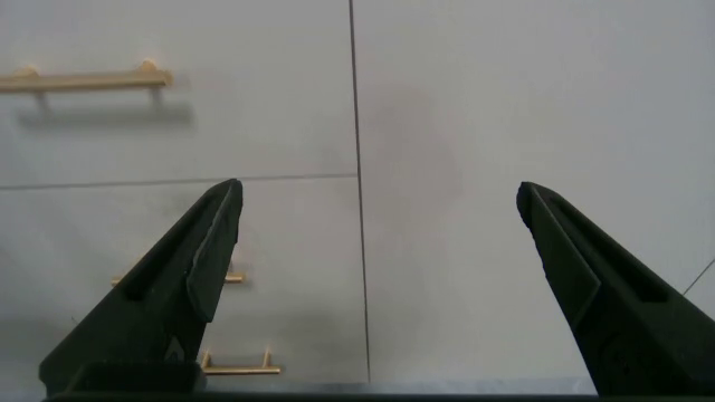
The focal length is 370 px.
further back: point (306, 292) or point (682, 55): point (306, 292)
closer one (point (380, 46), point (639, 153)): point (380, 46)
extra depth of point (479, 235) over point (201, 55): 164 mm
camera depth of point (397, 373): 723 mm
